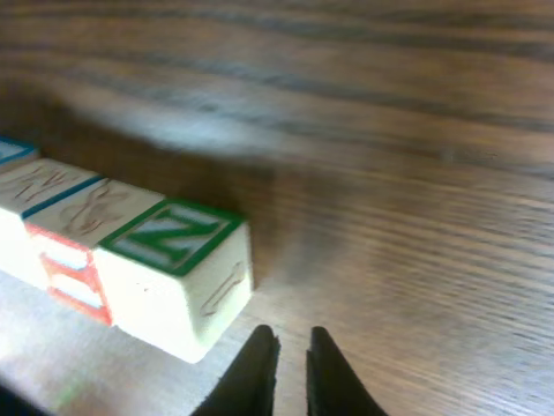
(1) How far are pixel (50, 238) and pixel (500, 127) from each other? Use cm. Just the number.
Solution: 11
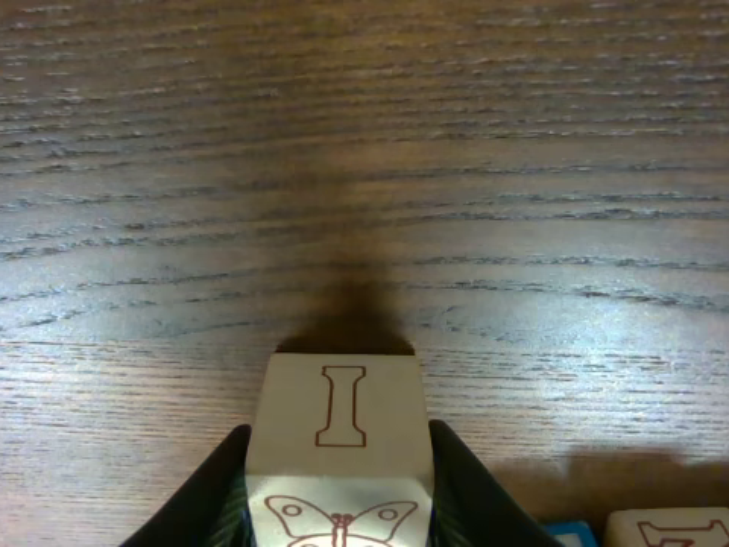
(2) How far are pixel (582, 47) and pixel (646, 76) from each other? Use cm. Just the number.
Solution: 1
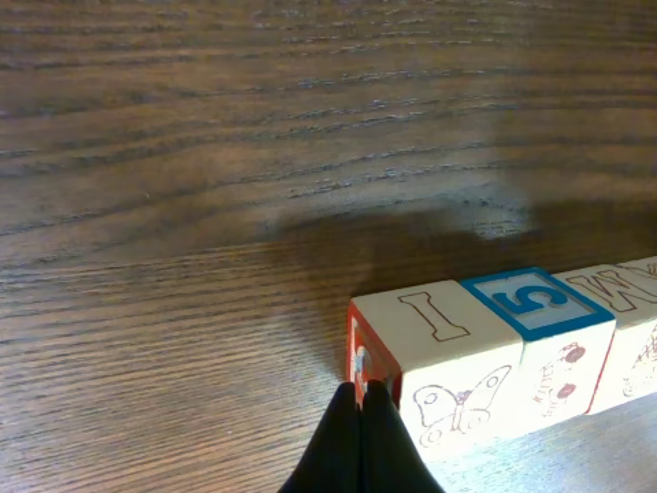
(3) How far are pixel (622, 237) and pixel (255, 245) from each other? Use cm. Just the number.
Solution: 12
